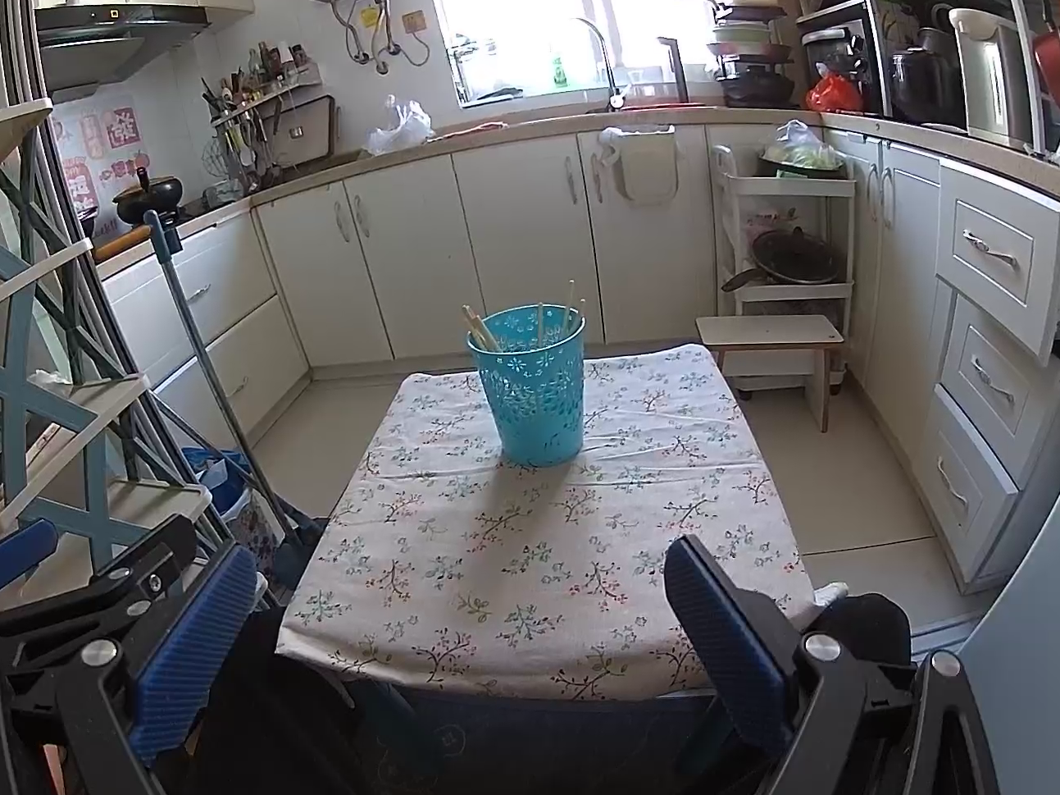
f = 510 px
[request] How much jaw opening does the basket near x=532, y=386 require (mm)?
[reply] 113 millimetres.
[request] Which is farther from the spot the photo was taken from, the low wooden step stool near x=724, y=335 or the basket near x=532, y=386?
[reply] The low wooden step stool.
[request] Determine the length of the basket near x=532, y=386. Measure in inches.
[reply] 8 inches.
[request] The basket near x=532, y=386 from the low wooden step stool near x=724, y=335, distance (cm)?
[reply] 82 centimetres.
